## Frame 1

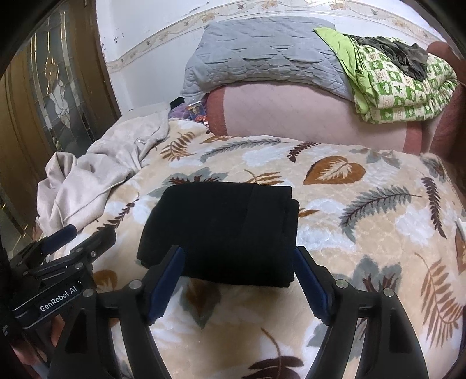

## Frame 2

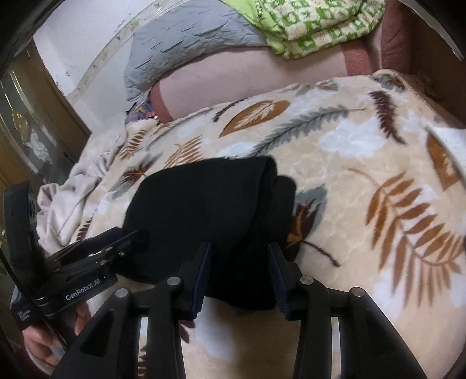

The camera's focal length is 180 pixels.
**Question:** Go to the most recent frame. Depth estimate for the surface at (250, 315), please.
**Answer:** Approx. 140mm

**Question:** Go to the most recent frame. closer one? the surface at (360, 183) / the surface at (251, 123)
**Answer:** The surface at (360, 183)

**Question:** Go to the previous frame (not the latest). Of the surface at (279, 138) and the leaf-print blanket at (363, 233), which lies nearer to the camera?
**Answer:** The leaf-print blanket at (363, 233)

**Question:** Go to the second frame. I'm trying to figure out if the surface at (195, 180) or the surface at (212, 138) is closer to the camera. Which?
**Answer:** The surface at (195, 180)

